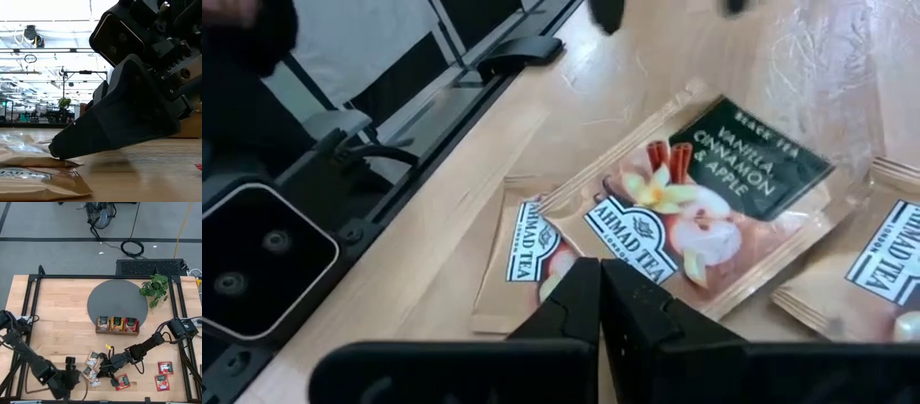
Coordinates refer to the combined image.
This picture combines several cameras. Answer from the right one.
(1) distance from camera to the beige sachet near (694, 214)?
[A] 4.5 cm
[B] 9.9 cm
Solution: B
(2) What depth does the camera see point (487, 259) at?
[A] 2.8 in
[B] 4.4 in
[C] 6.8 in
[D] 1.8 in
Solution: B
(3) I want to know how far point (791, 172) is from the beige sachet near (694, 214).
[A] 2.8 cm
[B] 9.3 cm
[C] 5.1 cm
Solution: A
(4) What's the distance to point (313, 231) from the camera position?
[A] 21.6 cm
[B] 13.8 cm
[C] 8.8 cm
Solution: B
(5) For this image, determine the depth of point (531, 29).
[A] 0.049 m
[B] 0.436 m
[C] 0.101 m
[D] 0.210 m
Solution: D
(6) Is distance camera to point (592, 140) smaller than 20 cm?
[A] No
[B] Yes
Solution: B
